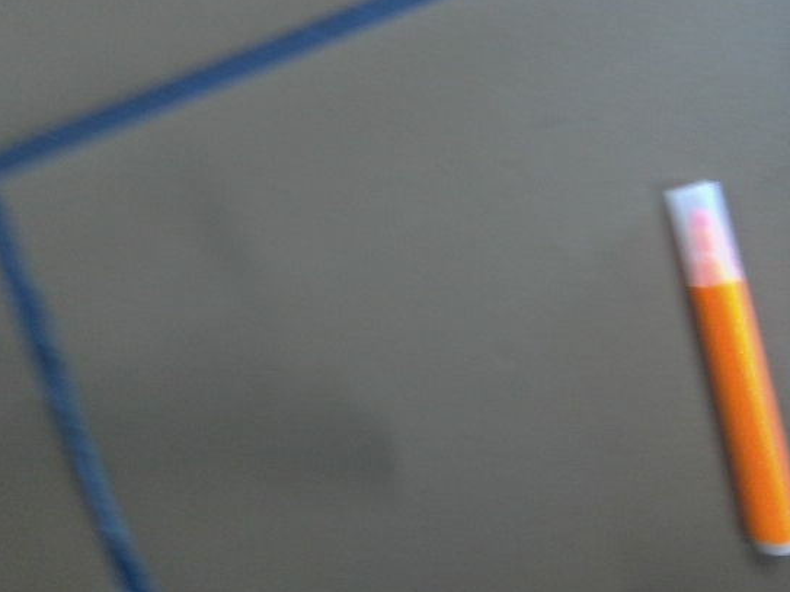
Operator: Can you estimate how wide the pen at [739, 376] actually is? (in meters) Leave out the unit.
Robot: 0.020
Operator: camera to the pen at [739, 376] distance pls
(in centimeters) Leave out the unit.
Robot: 24.4
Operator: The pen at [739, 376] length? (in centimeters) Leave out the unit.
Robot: 13.9
